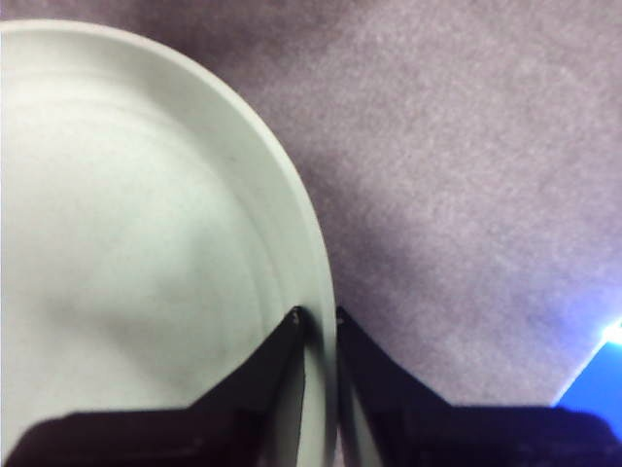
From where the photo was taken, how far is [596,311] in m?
0.142

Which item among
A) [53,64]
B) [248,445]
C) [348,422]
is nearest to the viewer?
[248,445]

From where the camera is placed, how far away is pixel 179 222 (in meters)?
0.146

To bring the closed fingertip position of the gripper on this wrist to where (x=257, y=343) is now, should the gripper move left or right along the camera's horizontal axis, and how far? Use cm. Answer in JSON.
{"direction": "left", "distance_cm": 1.9}

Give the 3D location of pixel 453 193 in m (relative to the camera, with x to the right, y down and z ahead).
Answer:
(0.044, -0.013, 0.144)

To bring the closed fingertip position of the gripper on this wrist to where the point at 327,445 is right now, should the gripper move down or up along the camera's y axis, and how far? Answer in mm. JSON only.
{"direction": "down", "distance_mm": 24}

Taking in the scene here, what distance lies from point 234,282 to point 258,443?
0.077 m

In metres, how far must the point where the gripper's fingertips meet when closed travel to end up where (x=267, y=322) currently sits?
0.017

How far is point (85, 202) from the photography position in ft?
0.480

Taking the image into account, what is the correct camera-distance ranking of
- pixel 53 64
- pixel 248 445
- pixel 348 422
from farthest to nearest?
1. pixel 53 64
2. pixel 348 422
3. pixel 248 445

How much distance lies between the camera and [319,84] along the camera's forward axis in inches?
5.75

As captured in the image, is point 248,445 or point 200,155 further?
point 200,155

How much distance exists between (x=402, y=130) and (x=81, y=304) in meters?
0.120

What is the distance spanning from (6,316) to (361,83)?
5.48 inches

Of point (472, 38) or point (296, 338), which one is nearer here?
point (296, 338)

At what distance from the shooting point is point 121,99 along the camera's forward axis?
140 mm

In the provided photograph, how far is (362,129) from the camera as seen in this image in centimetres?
14.6

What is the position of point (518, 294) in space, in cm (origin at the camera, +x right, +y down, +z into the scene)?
(6.5, 1.9, 14.3)

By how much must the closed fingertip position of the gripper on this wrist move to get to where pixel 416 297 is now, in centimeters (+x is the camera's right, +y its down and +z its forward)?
(3.2, -0.6, 1.2)

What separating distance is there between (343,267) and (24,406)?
0.112 meters

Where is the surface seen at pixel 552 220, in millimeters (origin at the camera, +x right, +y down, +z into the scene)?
(75, -5, 143)

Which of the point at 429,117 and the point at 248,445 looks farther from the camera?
the point at 429,117

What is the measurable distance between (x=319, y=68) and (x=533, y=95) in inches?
2.75

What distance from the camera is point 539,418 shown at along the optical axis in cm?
5.6

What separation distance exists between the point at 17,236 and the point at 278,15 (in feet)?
0.371

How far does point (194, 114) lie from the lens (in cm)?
13.3

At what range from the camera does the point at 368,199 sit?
0.145 m
